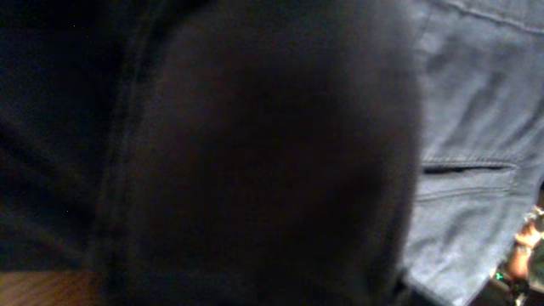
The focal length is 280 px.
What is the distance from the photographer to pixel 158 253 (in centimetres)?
9.1

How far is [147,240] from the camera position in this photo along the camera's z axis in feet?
0.293
